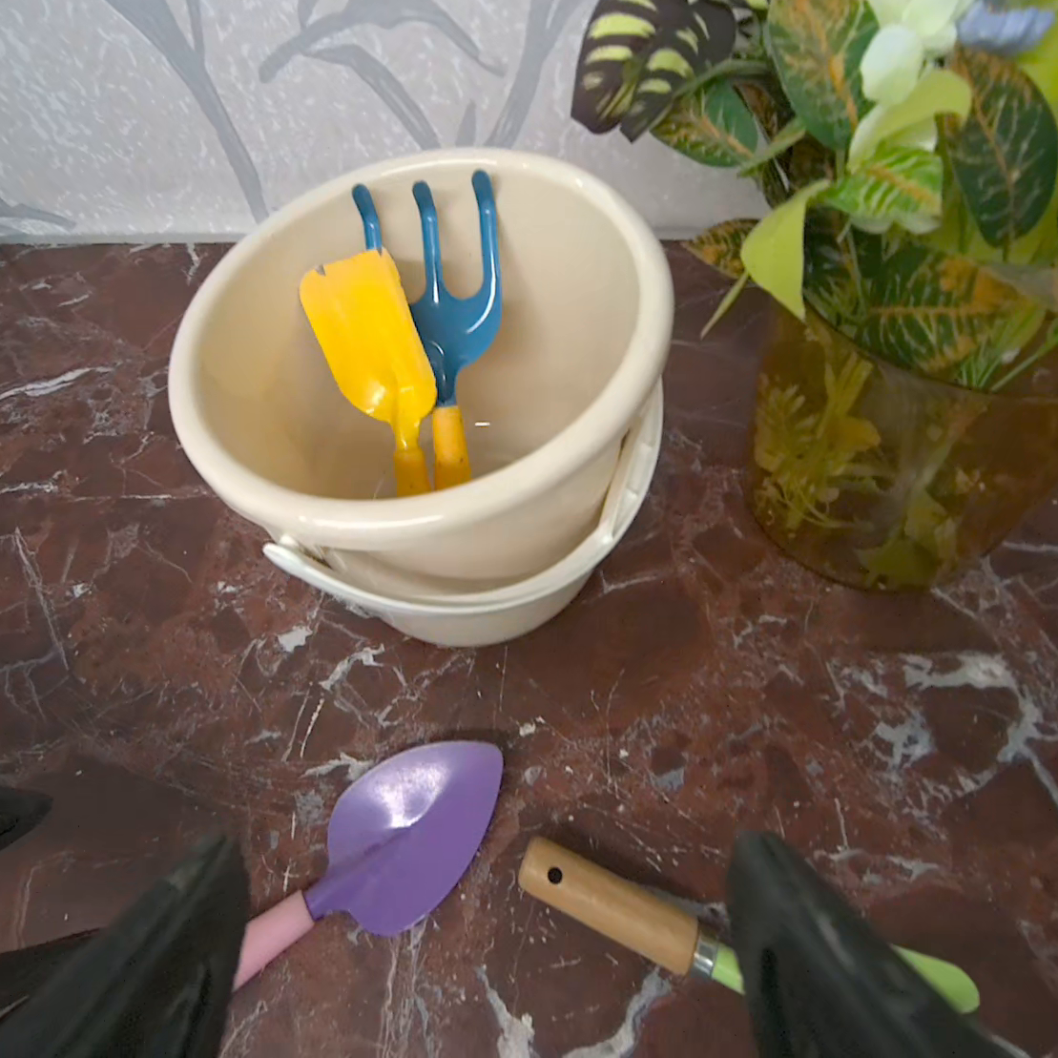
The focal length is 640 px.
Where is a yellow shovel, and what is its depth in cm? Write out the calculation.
Pixel: (354, 300)
Opposite edges: (340, 391), (428, 360)
Span in pixels = sqrt((428 - 340)^2 + (391 - 360)^2) = 93 px
Actual span ≈ 5.2 cm
Depth = focal length * actual span / span in pixels = 640 * 5.2 / 93 = 35.8 cm
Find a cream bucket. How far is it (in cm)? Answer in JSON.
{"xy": [557, 392], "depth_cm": 41.0}
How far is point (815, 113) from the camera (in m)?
0.222
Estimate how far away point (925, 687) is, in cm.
33.5
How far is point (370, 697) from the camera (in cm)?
38.1
